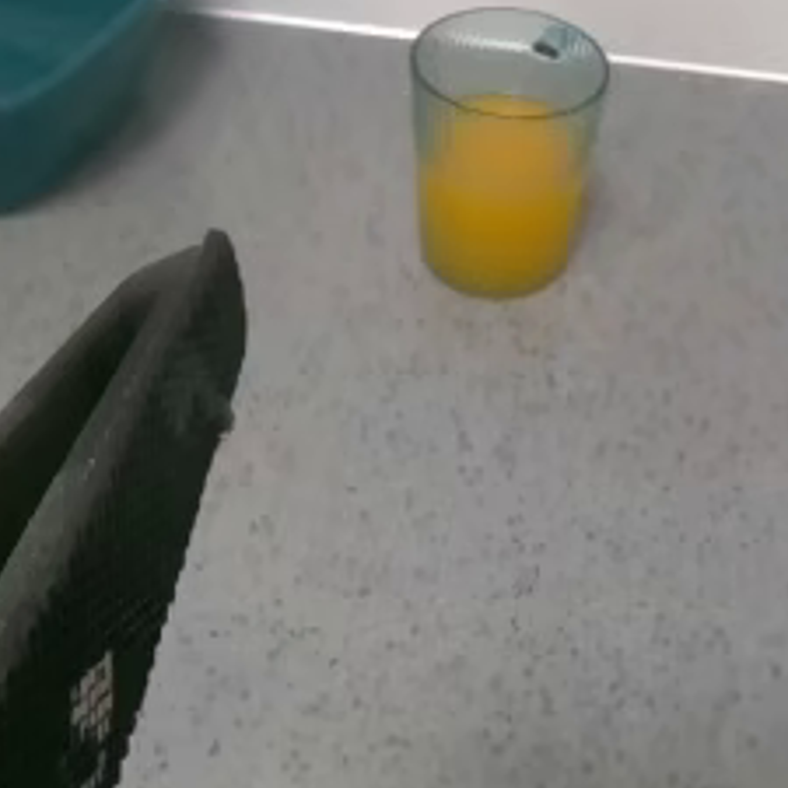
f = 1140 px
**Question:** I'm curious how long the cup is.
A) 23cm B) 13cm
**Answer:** B

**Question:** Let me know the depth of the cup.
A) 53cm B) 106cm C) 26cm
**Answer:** A

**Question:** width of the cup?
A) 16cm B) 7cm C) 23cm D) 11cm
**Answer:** B

